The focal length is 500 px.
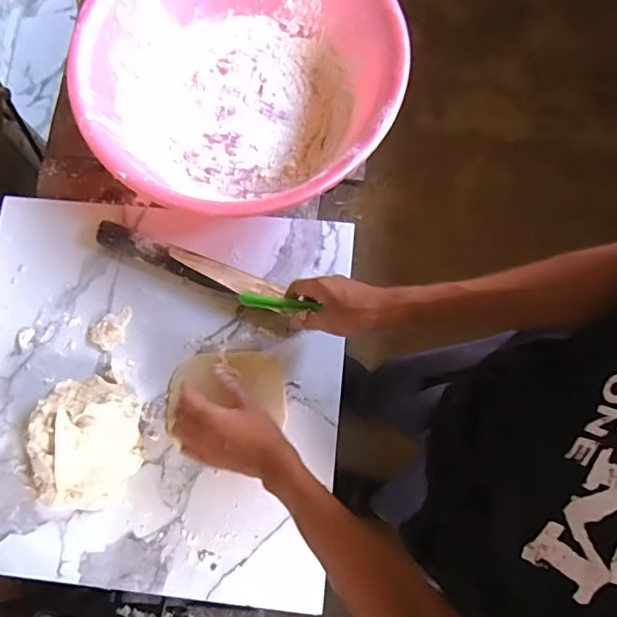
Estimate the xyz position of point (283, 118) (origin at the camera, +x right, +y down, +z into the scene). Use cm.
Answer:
(-3.8, -27.2, 75.8)

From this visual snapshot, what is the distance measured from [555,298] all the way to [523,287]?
2.7 cm

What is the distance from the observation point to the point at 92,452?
542 mm

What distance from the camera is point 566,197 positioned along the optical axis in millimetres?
1797

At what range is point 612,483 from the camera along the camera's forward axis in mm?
308

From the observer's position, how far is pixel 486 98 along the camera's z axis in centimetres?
183.9

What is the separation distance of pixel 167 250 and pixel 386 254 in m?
1.135

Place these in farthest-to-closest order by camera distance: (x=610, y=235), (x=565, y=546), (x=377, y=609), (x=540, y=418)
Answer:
(x=610, y=235), (x=540, y=418), (x=377, y=609), (x=565, y=546)

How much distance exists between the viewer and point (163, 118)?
2.420ft

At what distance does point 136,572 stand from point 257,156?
0.573 meters

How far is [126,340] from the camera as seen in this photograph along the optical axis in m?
0.648

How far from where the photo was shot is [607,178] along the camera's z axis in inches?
70.61

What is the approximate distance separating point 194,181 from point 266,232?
13.3cm

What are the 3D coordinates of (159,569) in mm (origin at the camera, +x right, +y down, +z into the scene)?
(-178, 312, 569)

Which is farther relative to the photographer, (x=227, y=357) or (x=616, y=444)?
(x=227, y=357)

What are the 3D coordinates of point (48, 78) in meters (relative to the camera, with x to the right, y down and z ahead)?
(-0.896, -0.783, 1.764)

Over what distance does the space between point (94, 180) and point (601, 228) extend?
162.7 centimetres

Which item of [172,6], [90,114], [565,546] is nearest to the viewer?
[565,546]

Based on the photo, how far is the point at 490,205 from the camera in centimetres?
180.5

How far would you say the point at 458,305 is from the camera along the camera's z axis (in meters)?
0.474

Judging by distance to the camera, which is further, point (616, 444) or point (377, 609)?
point (377, 609)

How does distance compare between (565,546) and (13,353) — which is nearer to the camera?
(565,546)

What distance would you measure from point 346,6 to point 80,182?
441mm
